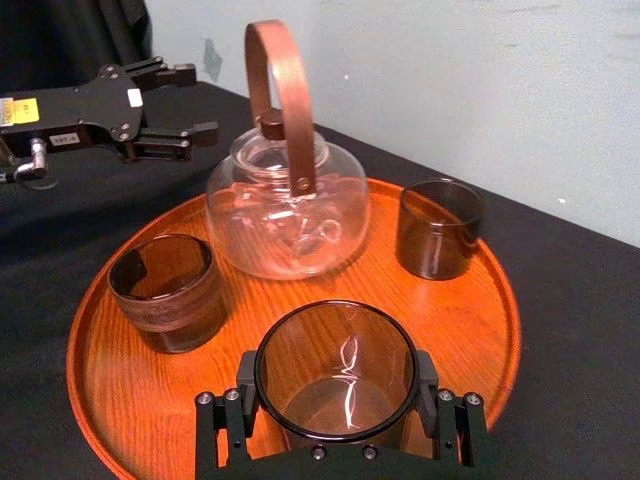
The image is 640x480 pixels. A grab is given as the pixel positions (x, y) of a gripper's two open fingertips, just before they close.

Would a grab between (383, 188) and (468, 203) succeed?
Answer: No

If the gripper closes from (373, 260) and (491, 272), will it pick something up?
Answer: No

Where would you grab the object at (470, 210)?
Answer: [[385, 221], [491, 237]]

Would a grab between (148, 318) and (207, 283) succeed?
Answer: No

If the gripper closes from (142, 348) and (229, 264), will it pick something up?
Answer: Yes

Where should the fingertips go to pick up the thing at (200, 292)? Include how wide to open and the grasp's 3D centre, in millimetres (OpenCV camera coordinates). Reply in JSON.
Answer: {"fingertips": [[109, 320], [231, 270]], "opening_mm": 90, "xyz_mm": [-108, 35, 287]}

